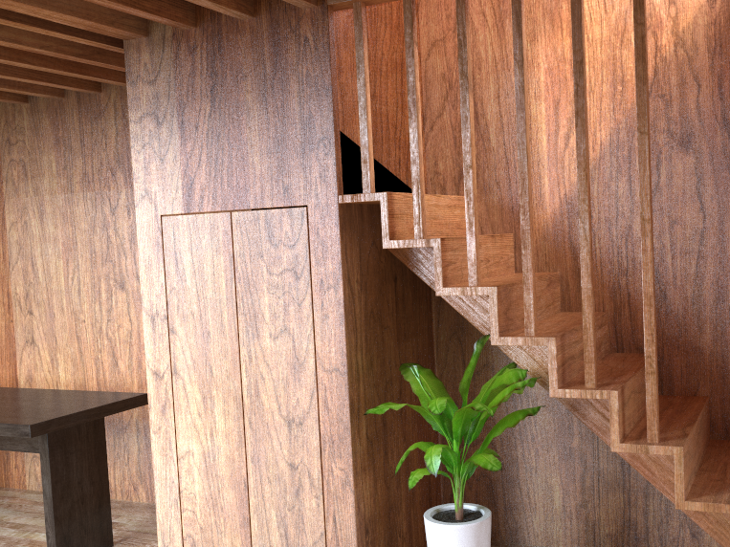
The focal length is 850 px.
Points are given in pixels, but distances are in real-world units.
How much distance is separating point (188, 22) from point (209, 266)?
965mm

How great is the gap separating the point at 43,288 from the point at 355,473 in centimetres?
270

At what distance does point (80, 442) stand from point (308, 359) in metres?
1.38

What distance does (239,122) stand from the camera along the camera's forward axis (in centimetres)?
338

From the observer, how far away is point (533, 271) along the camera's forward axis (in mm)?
2905

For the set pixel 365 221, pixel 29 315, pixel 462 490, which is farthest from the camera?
pixel 29 315

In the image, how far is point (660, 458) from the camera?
119 inches

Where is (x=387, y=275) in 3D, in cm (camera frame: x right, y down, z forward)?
(9, 1, 354)

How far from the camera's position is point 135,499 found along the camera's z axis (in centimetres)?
488

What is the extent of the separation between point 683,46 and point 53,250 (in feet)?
11.8

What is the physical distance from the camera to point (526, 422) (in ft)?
12.3

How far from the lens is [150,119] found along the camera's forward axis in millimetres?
3585

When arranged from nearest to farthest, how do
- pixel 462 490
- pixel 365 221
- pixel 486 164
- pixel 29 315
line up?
pixel 462 490, pixel 365 221, pixel 486 164, pixel 29 315

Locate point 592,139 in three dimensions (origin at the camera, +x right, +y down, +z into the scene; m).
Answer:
(0.97, -0.57, 3.55)

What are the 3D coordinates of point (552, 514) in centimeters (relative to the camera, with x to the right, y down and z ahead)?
(84, 108, 373)

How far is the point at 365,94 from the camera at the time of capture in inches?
124

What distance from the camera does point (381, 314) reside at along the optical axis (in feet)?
11.4

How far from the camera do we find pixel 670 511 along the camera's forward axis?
3.49 metres

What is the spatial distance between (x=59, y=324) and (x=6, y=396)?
0.73 m

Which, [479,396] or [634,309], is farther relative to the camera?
[634,309]

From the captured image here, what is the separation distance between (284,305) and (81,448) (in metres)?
1.39

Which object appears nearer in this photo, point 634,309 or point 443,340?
point 634,309

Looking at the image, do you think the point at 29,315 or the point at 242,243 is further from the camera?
the point at 29,315
